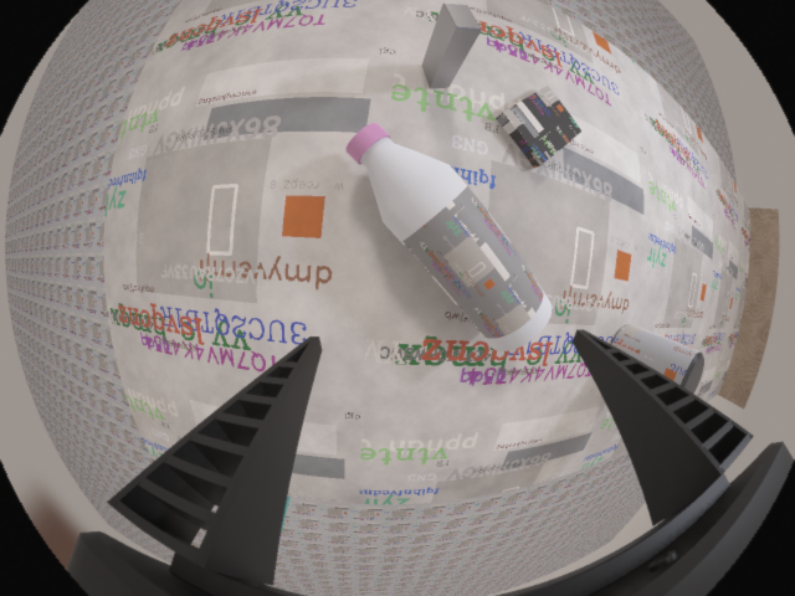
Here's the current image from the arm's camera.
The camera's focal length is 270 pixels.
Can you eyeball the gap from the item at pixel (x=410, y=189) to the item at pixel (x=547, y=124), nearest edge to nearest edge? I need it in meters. 0.086
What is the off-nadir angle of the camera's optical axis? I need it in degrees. 12
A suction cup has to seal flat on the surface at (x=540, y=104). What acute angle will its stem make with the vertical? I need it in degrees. 0
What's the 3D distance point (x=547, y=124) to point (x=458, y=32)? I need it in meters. 0.127
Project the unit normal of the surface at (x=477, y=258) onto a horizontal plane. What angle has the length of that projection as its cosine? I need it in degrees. 81
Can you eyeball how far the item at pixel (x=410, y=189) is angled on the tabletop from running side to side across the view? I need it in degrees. 48
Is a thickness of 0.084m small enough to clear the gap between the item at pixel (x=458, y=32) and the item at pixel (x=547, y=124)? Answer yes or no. No
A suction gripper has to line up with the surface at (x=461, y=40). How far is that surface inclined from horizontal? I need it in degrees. 90
